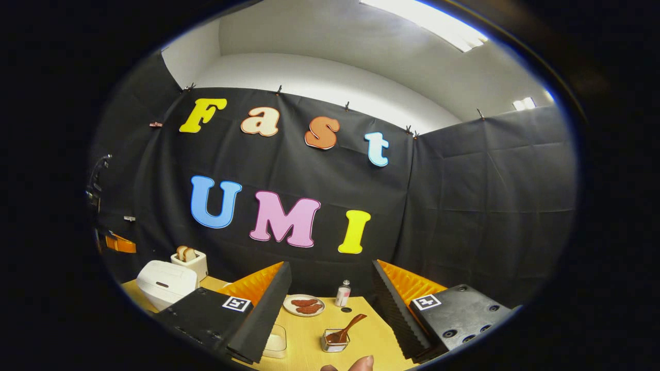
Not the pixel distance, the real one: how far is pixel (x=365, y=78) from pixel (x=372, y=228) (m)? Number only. 1.814
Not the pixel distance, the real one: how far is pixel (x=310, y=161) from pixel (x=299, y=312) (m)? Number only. 0.921
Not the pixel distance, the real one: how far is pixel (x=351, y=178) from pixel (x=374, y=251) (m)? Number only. 0.554
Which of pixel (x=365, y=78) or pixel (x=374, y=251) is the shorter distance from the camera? pixel (x=374, y=251)
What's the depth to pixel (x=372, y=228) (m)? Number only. 0.988
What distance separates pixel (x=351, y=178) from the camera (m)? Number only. 1.015
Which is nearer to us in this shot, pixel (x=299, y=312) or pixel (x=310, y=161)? pixel (x=299, y=312)
